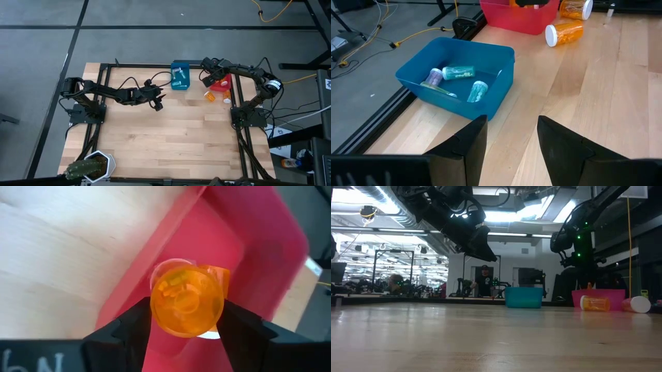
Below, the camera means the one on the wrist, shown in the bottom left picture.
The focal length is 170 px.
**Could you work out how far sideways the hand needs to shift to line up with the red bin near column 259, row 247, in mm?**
101 mm to the right to line up with the red bin near column 259, row 247.

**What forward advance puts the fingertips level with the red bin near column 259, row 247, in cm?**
10.2 cm ahead.

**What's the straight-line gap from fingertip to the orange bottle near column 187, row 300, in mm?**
Around 25 mm to the orange bottle near column 187, row 300.

